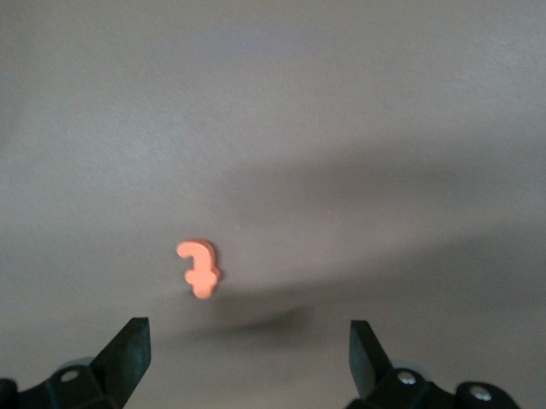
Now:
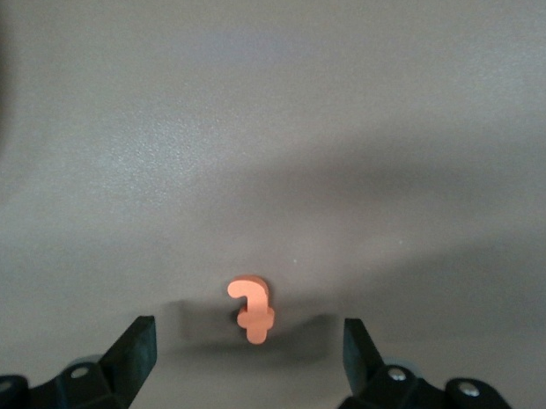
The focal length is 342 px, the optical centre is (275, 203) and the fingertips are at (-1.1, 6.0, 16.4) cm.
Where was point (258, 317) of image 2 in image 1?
[202, 275]
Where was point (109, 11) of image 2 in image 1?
[87, 10]
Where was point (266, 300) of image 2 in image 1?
[210, 260]
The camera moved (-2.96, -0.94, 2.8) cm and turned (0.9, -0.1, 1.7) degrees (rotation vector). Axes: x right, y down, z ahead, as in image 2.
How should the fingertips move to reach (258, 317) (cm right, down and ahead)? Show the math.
In image 1: (202, 275)
Lens distortion: small
With the camera's turn undone = (202, 275) rotated by (-0.9, 0.1, -1.7) degrees = (205, 283)
Shift in x = 205 - 258 = -53 px
Pixels from centre = 205 - 275 = -70 px
Depth = (focal length · move right - pixels from centre · move ahead) / shift = (342 · (-2.96) - (-70) · 2.8) / (-53) = (-1012.32 - (-196)) / (-53) = -816.32 / (-53) = 15.4 cm
Right of the camera = (x - centre x) · depth / focal length = (258 - 275) · 15.4 / 342 = -0.8 cm
Down from the camera = (y - centre y) · depth / focal length = (317 - 203) · 15.4 / 342 = 5.1 cm
Offset = (right, down, depth) - fingertips = (-0.8, 5.1, 15.4) - (-1.1, 6.0, 16.4) = (0.3, -0.9, -1.0) cm
Is that point where the fingertips would close? yes
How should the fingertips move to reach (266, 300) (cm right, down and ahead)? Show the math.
In image 1: (210, 260)
Lens distortion: small
With the camera's turn undone = (210, 260) rotated by (-0.9, 0.1, -1.7) degrees = (212, 267)
Shift in x = 212 - 266 = -54 px
Pixels from centre = 212 - 275 = -63 px
Depth = (focal length · move right - pixels from centre · move ahead) / shift = (342 · (-2.96) - (-63) · 2.8) / (-54) = (-1012.32 - (-176.4)) / (-54) = -835.92 / (-54) = 15.5 cm
Right of the camera = (x - centre x) · depth / focal length = (266 - 275) · 15.5 / 342 = -0.4 cm
Down from the camera = (y - centre y) · depth / focal length = (300 - 203) · 15.5 / 342 = 4.4 cm
Offset = (right, down, depth) - fingertips = (-0.4, 4.4, 15.5) - (-1.1, 6.0, 16.4) = (0.7, -1.6, -0.9) cm
Is that point where the fingertips would close? maybe
